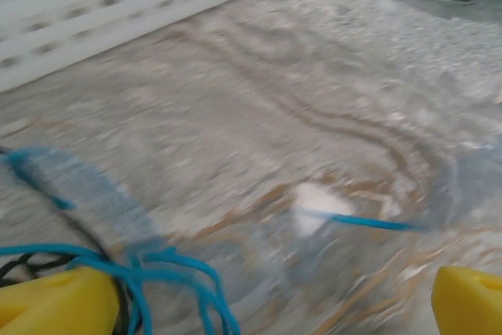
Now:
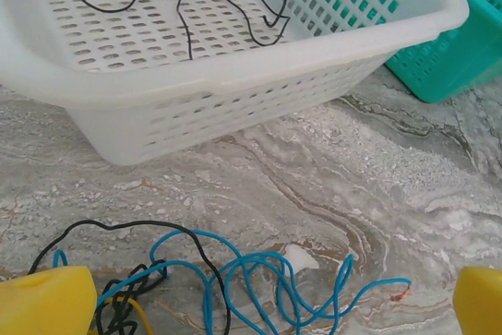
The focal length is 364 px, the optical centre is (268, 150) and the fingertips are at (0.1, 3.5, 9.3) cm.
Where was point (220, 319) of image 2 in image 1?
out of view
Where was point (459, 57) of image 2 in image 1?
out of view
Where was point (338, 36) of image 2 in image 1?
out of view
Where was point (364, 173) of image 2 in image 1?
[395, 61]
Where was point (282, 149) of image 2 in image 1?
[266, 40]
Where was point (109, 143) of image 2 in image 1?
out of view
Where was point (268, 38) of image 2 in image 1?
out of view
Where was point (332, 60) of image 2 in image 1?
out of view
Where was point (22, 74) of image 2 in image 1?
out of view
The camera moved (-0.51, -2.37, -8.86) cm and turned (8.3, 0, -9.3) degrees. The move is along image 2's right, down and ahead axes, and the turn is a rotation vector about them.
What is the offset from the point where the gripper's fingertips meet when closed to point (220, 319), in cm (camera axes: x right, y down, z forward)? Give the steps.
In image 1: out of view, so can't triangulate
Depth ~ 17.8 cm
Right of the camera = (x - centre x) * depth / focal length = (220 - 268) * 17.8 / 364 = -2.3 cm
Down from the camera = (y - centre y) * depth / focal length = (319 - 150) * 17.8 / 364 = 8.3 cm
From the fingertips = (right, down, depth) - fingertips = (-2.3, 8.3, 17.8) - (0.1, 3.5, 9.3) = (-2.4, 4.8, 8.5) cm
Between the fingers? no
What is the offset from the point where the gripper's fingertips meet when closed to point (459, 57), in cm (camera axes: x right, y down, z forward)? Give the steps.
In image 1: out of view, so can't triangulate
Depth ~ 27.8 cm
Right of the camera = (x - centre x) * depth / focal length = (459 - 268) * 27.8 / 364 = 14.6 cm
Down from the camera = (y - centre y) * depth / focal length = (57 - 150) * 27.8 / 364 = -7.1 cm
From the fingertips = (right, down, depth) - fingertips = (14.6, -7.1, 27.8) - (0.1, 3.5, 9.3) = (14.5, -10.6, 18.5) cm
Between the fingers? no
